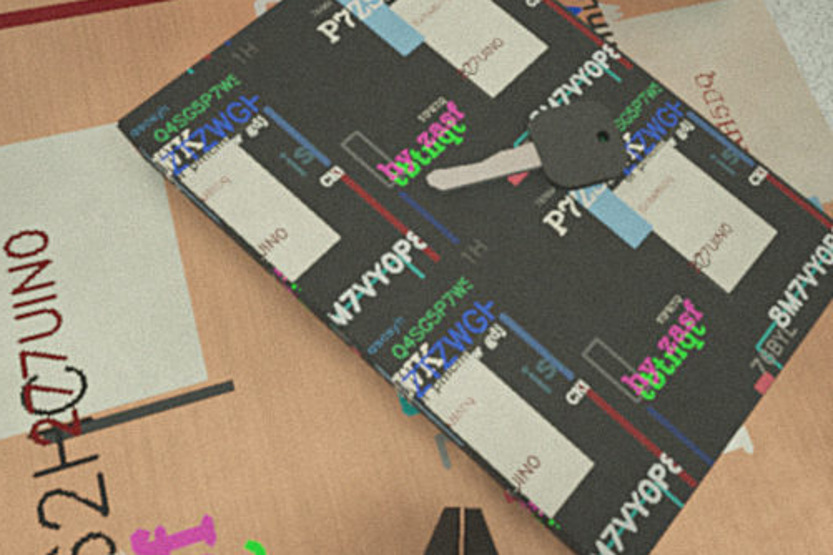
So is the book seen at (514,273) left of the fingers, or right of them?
Right
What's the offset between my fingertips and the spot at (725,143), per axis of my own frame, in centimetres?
Right by 8.0 centimeters, up by 9.2 centimeters, forward by 5.7 centimeters
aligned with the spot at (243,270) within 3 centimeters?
No
